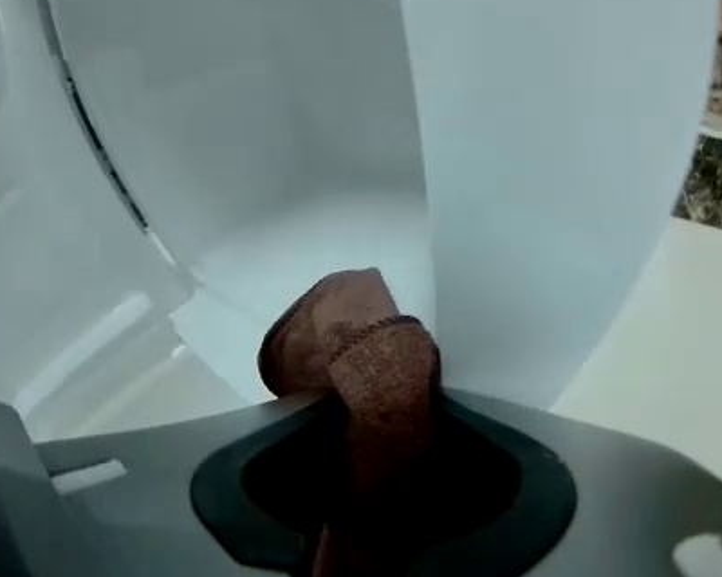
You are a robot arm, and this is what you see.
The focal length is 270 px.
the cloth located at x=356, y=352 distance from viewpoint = 10 cm.
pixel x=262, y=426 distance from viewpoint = 8 cm.
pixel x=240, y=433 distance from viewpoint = 7 cm.
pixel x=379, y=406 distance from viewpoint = 9 cm.
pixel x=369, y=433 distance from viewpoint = 9 cm.
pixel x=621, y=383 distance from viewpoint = 14 cm.
